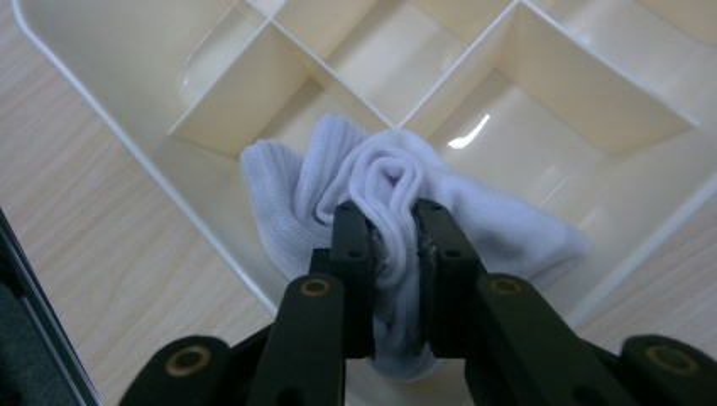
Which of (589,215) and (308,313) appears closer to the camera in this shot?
(308,313)

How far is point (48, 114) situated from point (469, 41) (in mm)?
235

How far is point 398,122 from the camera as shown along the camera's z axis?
169mm

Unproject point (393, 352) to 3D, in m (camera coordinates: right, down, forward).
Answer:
(0.009, 0.037, 0.090)

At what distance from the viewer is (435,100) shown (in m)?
0.139

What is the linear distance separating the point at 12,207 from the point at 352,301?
0.239 metres

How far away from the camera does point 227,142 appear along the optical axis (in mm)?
171

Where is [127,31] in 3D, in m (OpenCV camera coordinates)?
(-0.105, -0.078, 0.166)

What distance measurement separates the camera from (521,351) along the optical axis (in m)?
0.054

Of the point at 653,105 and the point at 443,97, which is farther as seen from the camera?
the point at 443,97

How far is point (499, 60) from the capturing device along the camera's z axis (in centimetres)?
15.4

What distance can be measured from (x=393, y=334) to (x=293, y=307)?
0.115 ft

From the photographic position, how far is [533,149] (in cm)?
15.7

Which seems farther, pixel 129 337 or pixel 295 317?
pixel 129 337

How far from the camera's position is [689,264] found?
0.142 m

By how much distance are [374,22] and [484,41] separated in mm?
67

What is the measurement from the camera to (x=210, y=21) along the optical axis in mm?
191

